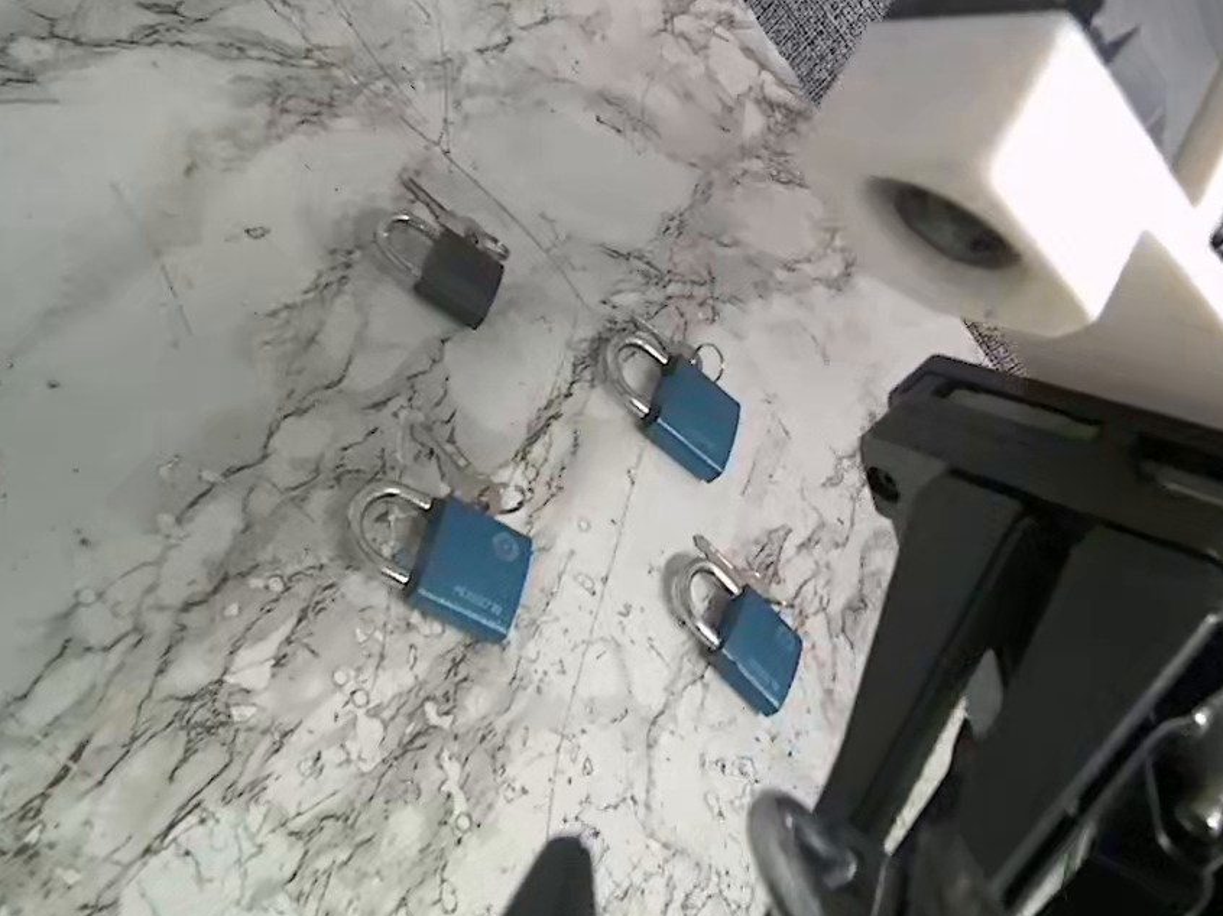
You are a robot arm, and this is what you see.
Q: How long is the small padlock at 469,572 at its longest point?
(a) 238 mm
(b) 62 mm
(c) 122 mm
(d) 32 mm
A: (b) 62 mm
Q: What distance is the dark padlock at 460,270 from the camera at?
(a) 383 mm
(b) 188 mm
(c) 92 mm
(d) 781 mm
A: (a) 383 mm
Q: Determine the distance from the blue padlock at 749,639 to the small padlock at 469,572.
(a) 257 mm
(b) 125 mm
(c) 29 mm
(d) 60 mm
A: (b) 125 mm
